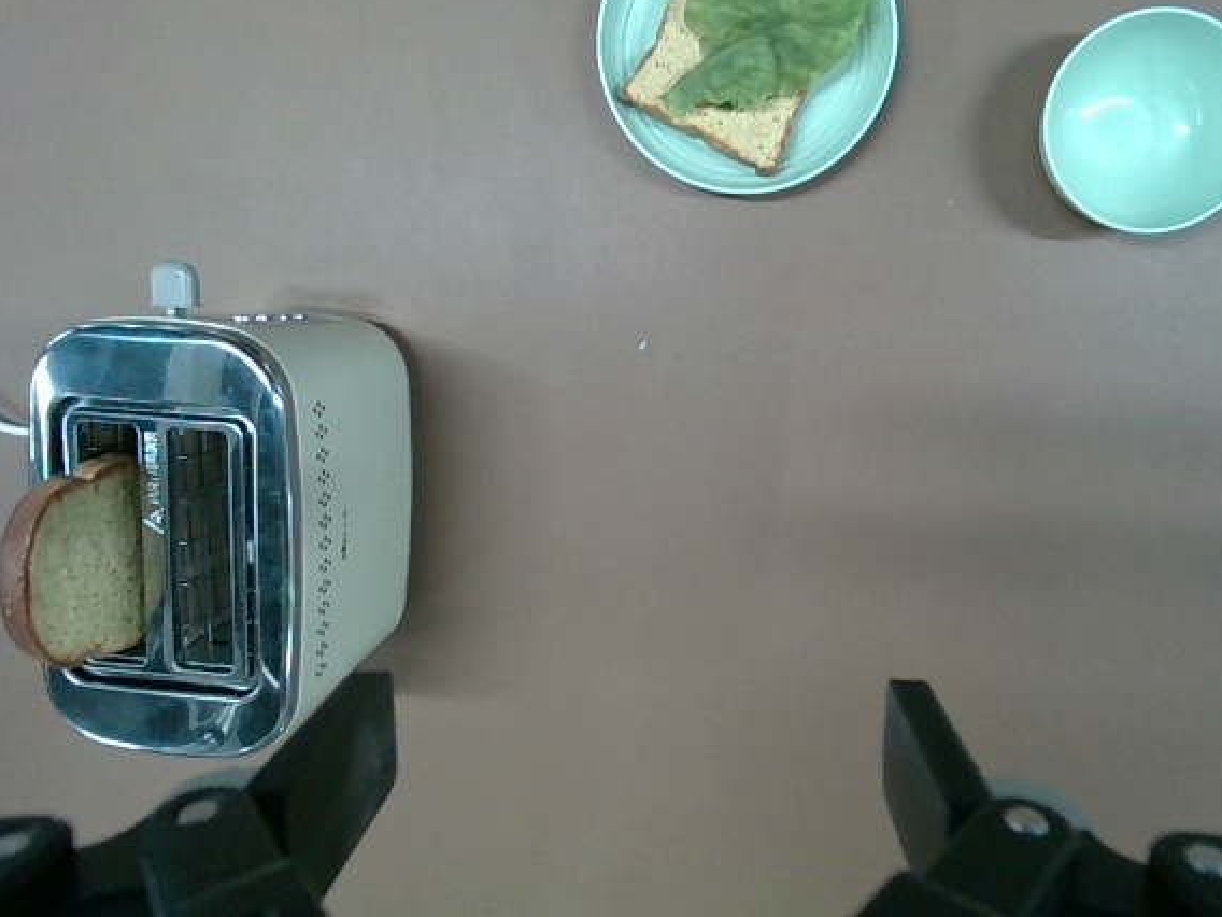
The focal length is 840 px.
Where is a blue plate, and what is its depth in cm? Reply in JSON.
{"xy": [842, 108], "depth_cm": 56.2}
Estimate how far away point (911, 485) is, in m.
0.599
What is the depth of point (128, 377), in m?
0.444
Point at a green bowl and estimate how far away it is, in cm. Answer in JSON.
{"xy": [1156, 104], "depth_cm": 54.2}
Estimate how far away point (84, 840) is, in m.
0.678
